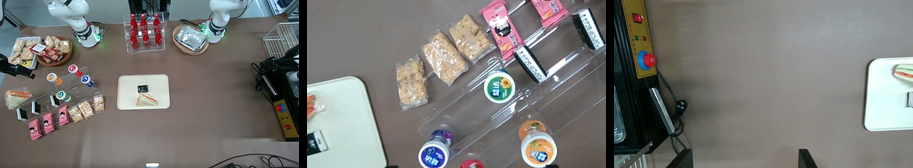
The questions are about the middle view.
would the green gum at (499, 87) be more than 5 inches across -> no
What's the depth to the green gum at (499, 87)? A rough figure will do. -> about 17 inches
